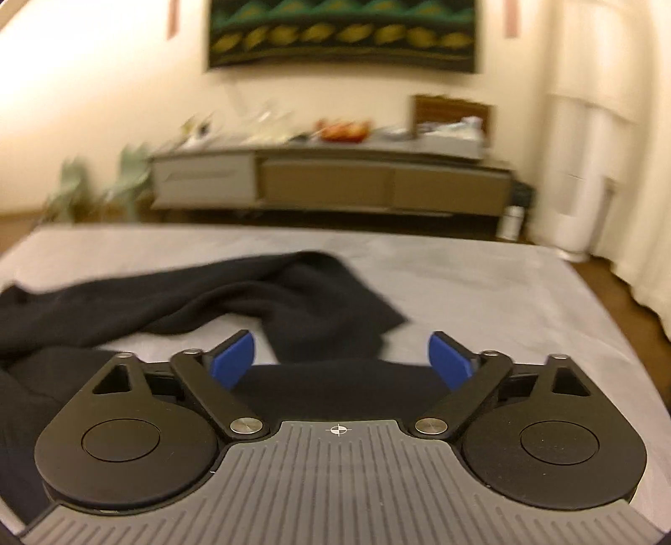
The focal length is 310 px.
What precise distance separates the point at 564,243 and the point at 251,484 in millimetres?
1750

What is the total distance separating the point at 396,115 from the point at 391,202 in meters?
0.533

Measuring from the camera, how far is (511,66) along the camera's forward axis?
122.6cm

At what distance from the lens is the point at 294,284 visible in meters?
0.372

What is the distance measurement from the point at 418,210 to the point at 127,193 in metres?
1.610

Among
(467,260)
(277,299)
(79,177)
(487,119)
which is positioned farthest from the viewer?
(79,177)

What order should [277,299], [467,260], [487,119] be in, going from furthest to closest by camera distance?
[487,119], [467,260], [277,299]

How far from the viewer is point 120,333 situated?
0.295m

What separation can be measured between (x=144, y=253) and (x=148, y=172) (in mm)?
1569

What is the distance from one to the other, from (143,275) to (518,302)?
52.0 cm

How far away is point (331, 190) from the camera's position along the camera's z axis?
1354mm

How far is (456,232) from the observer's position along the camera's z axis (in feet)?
4.688

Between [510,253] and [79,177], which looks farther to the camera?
[79,177]

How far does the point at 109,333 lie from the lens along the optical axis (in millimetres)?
289

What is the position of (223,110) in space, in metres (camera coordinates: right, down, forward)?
(-0.655, -0.932, 1.525)

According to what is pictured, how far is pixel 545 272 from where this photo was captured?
437 millimetres

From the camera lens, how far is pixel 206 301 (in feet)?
1.077

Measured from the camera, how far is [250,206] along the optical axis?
1445 mm

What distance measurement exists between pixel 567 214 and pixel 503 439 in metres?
1.673

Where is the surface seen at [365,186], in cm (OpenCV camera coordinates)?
(11.1, -38.4, 132.7)

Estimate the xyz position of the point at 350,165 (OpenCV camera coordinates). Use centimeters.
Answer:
(4.5, -46.3, 128.4)

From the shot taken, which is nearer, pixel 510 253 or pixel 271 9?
pixel 510 253

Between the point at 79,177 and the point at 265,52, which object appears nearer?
the point at 265,52
